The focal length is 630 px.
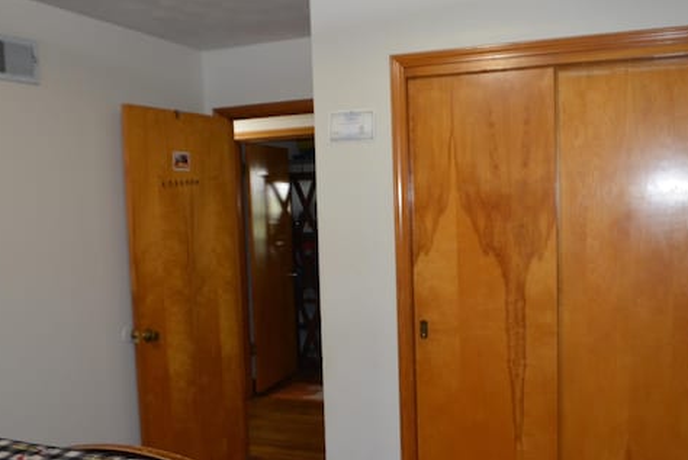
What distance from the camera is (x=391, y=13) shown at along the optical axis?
277cm

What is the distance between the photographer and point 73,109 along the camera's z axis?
10.1 ft

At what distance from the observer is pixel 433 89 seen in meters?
2.74

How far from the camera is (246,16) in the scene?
318cm

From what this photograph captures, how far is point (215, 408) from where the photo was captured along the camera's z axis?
362cm

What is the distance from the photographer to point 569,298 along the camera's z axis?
2.57 m

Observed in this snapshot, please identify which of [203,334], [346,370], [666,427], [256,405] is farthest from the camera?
[256,405]

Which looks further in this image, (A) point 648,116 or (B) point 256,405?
(B) point 256,405

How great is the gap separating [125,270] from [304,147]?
3217 millimetres

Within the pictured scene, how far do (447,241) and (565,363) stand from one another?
0.72m

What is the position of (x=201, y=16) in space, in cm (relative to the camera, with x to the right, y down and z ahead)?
(-69, -104, 317)

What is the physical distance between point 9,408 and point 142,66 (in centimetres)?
185

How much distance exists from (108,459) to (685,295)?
2.17 meters

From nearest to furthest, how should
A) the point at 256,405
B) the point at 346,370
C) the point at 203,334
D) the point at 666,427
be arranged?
the point at 666,427 < the point at 346,370 < the point at 203,334 < the point at 256,405

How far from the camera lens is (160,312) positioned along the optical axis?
130 inches

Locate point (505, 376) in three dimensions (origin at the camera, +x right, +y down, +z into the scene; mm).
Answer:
(698, 632, 2635)

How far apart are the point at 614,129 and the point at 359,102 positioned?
1095 millimetres

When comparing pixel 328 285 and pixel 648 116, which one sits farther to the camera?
pixel 328 285

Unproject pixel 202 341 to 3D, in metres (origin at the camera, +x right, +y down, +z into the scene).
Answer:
(-0.79, 0.63, 3.54)

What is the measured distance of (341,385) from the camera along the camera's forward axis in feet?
9.58

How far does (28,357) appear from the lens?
9.18 ft

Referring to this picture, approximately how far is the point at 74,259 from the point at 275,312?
2.78 metres

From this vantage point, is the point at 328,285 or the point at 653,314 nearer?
the point at 653,314
